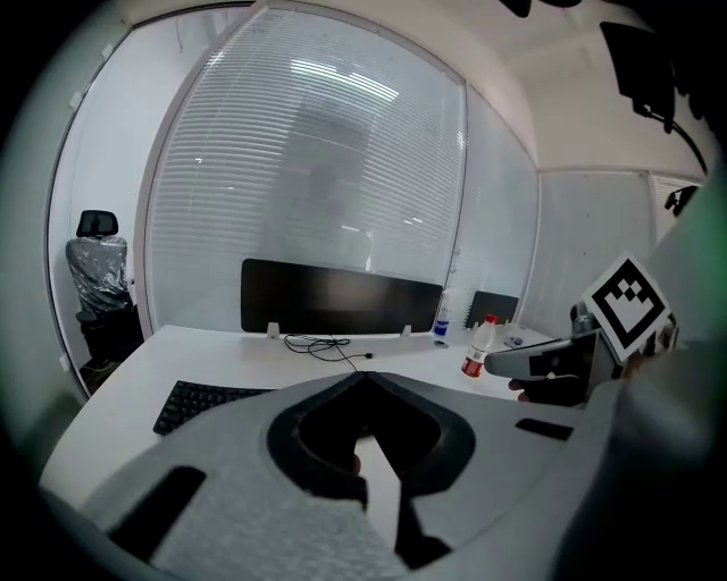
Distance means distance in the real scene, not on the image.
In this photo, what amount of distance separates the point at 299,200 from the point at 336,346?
1.637ft

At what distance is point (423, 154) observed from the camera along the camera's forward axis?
608 millimetres

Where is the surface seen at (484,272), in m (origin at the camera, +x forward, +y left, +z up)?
(0.923, -0.738, 0.112)

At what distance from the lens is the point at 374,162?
54.7 centimetres

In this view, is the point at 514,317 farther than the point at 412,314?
Yes

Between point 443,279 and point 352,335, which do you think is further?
point 443,279

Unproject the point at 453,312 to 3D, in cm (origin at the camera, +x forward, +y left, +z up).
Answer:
(88.4, -49.9, -12.0)

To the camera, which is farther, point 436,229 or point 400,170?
point 436,229

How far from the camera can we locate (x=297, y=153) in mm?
447

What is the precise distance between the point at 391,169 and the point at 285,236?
1.533 feet

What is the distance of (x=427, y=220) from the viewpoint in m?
0.686

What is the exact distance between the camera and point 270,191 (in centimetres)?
45.0

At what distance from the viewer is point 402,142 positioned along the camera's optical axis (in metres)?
0.563

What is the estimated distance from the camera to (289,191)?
47.2 centimetres

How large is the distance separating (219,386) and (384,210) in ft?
2.326

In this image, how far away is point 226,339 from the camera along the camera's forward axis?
439 millimetres

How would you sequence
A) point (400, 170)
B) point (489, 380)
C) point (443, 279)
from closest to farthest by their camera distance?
point (489, 380) → point (400, 170) → point (443, 279)

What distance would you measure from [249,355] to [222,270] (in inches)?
10.92

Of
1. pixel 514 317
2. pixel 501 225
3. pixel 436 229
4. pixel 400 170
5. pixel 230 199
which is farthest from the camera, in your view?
pixel 514 317

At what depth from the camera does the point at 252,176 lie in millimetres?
416

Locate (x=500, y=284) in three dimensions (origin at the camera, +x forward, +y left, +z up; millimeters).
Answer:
(1036, -974, 49)

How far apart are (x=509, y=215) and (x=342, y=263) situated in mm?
1237

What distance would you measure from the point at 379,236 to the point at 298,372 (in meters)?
0.523
